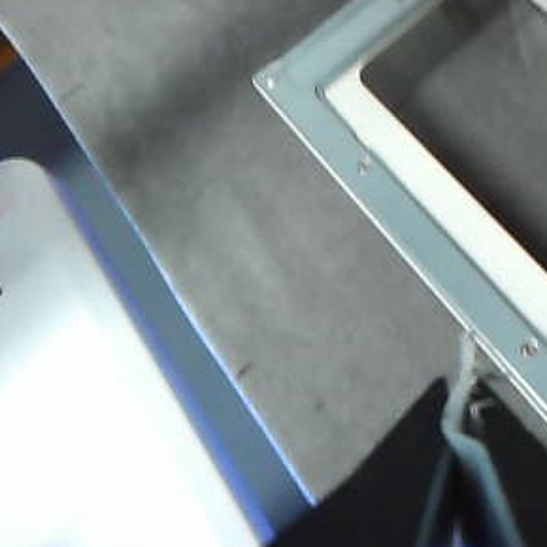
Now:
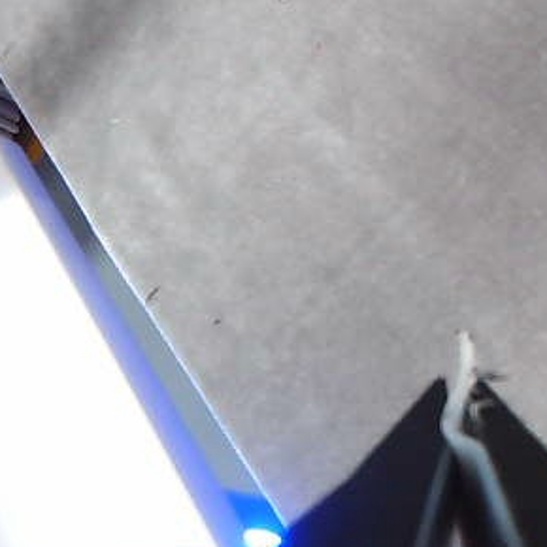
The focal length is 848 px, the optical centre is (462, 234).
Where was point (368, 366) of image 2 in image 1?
hidden
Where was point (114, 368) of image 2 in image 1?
[192, 438]
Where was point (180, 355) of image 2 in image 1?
[274, 436]
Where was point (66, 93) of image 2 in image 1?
[147, 150]
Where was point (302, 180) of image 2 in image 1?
[416, 286]
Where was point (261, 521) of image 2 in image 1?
out of view
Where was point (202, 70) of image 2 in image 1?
[309, 160]
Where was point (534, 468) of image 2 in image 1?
on the gripper
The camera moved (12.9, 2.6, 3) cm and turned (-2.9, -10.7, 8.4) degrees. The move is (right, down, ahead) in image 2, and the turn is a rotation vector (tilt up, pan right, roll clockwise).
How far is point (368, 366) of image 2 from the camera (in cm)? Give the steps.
Match in image 1: hidden, so can't triangulate
Depth by eye ~ 34.1 cm
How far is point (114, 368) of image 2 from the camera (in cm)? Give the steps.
Match in image 1: (192, 438)
Lens distortion: small
Without the rotation = (192, 438) rotated by (2.9, 10.7, -8.4) degrees = (388, 411)
Shift in x = 388 - 114 = 274 px
Pixels from centre = 388 - 462 = -74 px
Depth = (focal length * move right - pixels from centre * move ahead) / shift = (848 * 12.9 - (-74) * 3) / 274 = (10939.2 - (-222)) / 274 = 11161.2 / 274 = 40.7 cm
